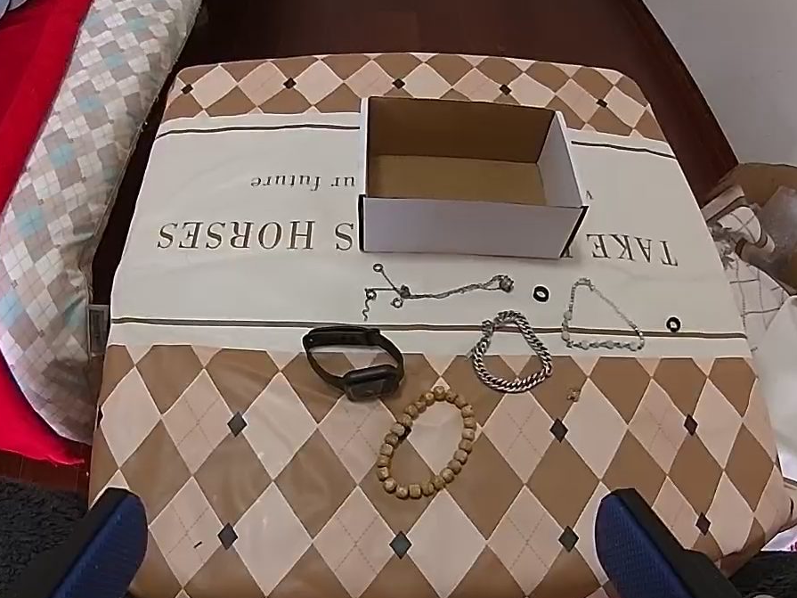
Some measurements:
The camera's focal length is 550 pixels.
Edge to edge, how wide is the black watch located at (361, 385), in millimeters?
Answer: About 68 millimeters.
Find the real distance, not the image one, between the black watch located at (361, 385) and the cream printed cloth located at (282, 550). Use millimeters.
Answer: About 131 millimeters.
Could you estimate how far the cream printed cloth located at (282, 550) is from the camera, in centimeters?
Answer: About 35.3 centimeters.
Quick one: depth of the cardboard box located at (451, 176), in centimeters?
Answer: About 50.0 centimeters.
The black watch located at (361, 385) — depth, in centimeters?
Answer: About 39.8 centimeters.
